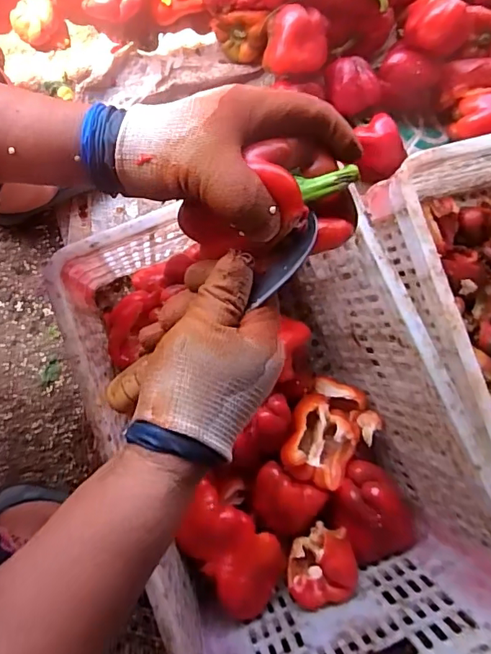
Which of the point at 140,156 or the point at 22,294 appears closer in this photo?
the point at 140,156

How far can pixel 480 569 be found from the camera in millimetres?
682

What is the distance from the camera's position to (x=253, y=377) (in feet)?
0.944

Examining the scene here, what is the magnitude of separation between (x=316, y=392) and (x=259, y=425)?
10.7cm

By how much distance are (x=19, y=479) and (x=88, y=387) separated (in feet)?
1.139

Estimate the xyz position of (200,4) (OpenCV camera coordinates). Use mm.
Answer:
(-77, -557, 742)

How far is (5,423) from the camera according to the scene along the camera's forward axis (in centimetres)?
75.1

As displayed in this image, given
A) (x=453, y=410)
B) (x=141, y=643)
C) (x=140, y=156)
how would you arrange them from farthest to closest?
(x=141, y=643), (x=453, y=410), (x=140, y=156)

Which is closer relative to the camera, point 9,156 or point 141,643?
point 9,156

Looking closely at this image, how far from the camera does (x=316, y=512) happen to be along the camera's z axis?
750 millimetres

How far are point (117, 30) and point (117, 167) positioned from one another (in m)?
0.655

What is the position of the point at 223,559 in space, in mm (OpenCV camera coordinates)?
(-43, 271, 701)

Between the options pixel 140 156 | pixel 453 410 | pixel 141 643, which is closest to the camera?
pixel 140 156

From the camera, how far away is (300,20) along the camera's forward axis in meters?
0.704

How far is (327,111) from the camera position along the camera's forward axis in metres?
0.288

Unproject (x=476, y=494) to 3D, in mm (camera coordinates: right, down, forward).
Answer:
(217, 149, 599)

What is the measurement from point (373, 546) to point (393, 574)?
3.8 centimetres

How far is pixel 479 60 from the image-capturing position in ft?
2.683

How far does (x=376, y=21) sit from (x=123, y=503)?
796 mm

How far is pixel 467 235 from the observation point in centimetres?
85.2

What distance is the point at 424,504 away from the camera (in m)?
0.767

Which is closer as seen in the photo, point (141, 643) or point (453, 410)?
point (453, 410)

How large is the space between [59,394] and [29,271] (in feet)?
0.661
